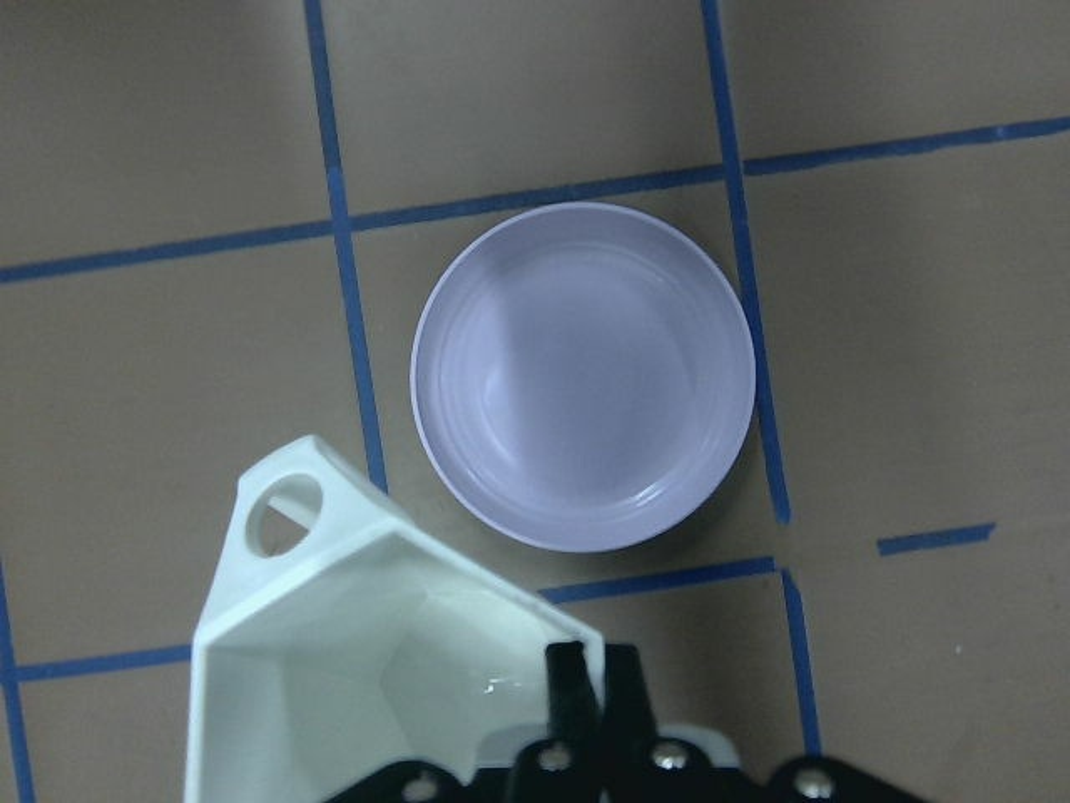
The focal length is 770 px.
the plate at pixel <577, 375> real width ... 201 mm
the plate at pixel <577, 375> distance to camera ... 468 mm
